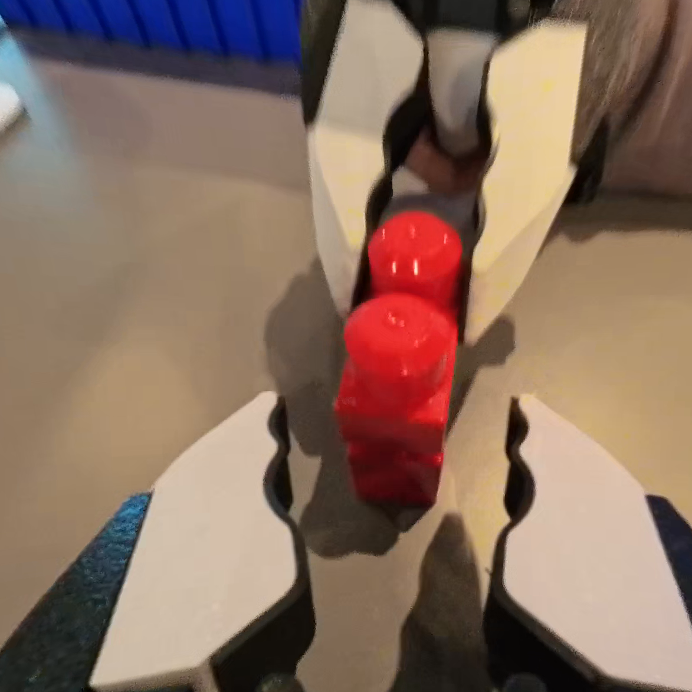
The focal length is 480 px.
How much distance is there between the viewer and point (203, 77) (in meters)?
0.390

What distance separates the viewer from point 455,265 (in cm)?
13.7

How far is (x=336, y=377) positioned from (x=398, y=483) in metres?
0.069

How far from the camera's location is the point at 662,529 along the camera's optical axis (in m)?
0.073

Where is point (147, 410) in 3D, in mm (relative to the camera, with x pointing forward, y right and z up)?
(216, -84, -32)

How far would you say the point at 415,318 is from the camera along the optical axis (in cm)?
12.1

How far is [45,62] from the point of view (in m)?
0.418

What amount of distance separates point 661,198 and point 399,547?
0.813 feet

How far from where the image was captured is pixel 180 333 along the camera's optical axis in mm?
242

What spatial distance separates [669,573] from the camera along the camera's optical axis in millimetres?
64

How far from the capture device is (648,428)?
183mm

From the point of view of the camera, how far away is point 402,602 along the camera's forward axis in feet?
0.499

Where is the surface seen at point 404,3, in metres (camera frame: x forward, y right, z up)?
(0.171, 0.021, 0.104)

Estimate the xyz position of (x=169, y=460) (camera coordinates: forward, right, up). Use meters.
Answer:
(0.199, -0.070, -0.050)
